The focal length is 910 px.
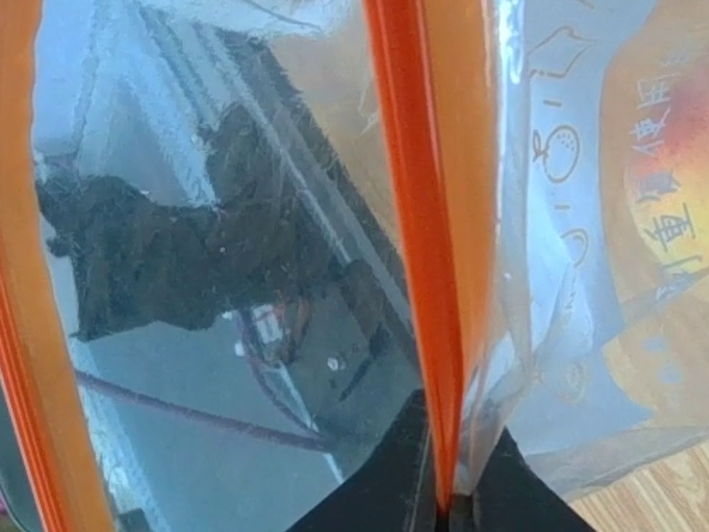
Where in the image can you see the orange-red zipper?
[421, 116]

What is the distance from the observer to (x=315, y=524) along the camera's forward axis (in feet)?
0.301

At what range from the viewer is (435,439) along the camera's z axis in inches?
4.29

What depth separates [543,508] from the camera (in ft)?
0.302

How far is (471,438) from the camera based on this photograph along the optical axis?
0.107 metres
